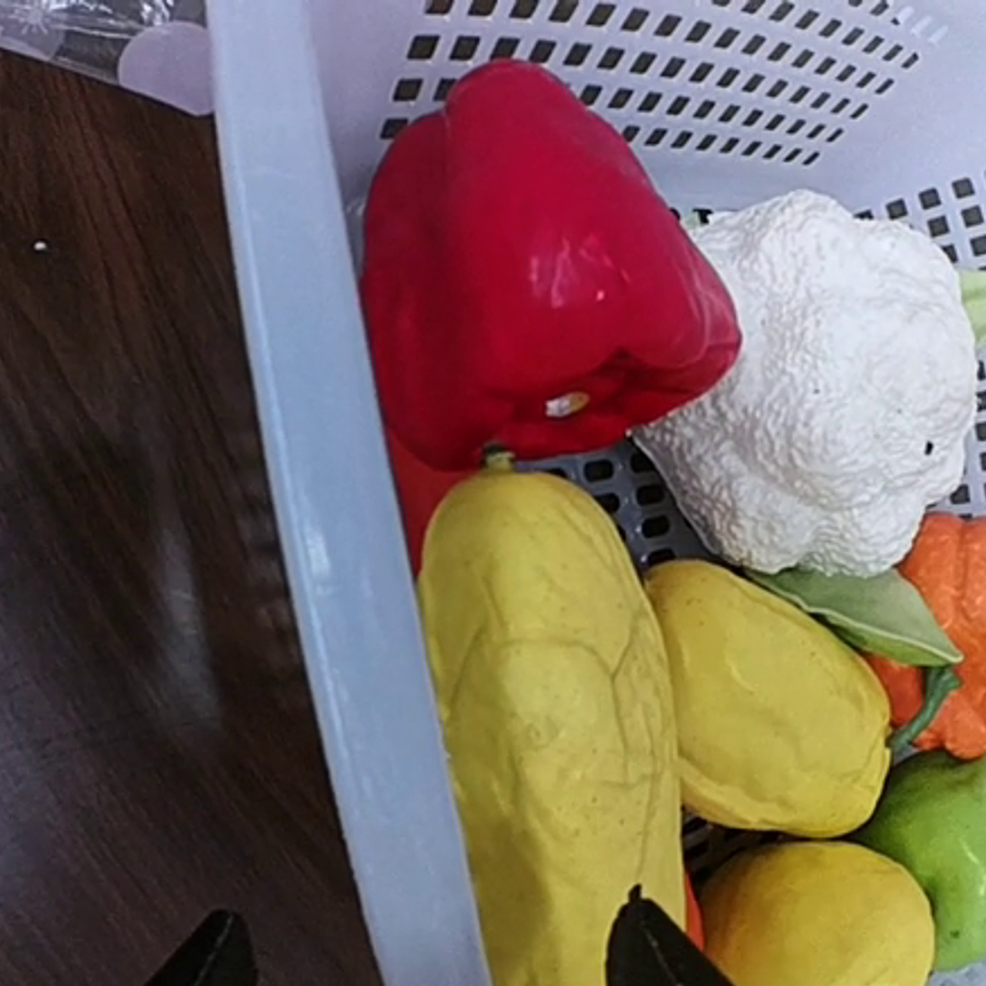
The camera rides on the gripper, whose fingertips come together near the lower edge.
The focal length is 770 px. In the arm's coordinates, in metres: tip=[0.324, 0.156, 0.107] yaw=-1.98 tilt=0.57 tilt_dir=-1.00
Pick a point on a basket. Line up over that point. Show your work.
Basket: pixel (318, 563)
Where the gripper would land: (431, 944)
Offset right in the image ≈ -0.016 m
Offset up in the image ≈ 0.051 m
Image right, in the arm's axes = (cos(yaw), sin(yaw)) = (cos(-1.98), sin(-1.98)) = (-0.398, -0.917)
Image up, in the arm's axes = (-sin(yaw), cos(yaw)) = (0.917, -0.398)
Move = offset right * image right + offset up * image up = -0.016 * (-0.398, -0.917) + 0.051 * (0.917, -0.398) = (0.053, -0.006) m
New position = tip + move = (0.324, 0.156) + (0.053, -0.006) = (0.377, 0.150) m
Length of the move = sqrt(0.053^2 + (-0.006)^2) = 0.053 m
Lined up to begin with (within 0.02 m)? 0.053 >= 0.02, so no
